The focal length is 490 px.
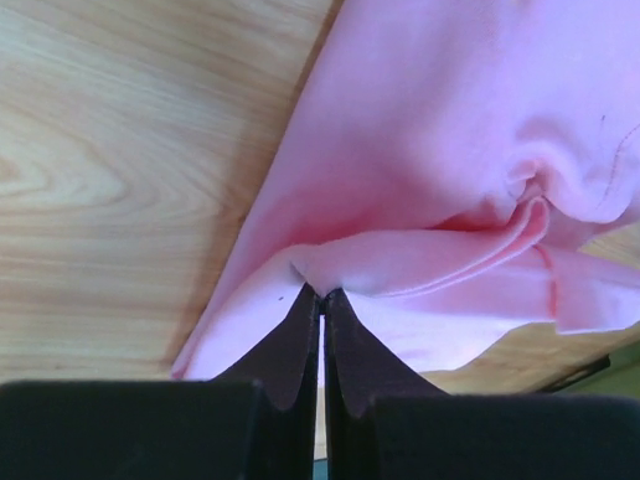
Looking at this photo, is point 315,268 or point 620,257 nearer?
point 315,268

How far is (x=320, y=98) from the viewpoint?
0.141 metres

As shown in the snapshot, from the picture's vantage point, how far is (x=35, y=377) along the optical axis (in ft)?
0.777

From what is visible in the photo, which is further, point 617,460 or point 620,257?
point 620,257

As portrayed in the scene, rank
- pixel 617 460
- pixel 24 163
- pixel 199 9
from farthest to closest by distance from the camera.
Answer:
1. pixel 24 163
2. pixel 199 9
3. pixel 617 460

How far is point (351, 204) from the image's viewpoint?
0.176 m

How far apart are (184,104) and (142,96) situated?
0.011m

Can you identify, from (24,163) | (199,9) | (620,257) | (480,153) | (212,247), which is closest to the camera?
(199,9)

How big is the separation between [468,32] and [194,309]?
0.545 ft

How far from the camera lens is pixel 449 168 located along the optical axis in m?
0.171

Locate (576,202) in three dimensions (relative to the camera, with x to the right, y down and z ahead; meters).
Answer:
(0.111, -0.016, 0.207)

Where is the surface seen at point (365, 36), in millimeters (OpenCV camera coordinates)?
(12, -55, 127)

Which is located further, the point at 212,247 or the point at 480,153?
the point at 212,247

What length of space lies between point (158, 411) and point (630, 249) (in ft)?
1.285

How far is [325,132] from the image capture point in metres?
0.150

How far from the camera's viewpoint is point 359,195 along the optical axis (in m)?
0.174

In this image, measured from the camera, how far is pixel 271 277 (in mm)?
166

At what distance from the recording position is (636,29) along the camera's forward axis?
15.1 centimetres

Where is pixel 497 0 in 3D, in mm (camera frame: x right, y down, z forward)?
(48, -64, 126)

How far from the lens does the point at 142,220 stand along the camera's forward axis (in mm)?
168

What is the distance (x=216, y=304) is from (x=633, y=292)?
188 mm

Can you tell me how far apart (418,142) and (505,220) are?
0.215 ft

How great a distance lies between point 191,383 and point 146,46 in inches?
4.24
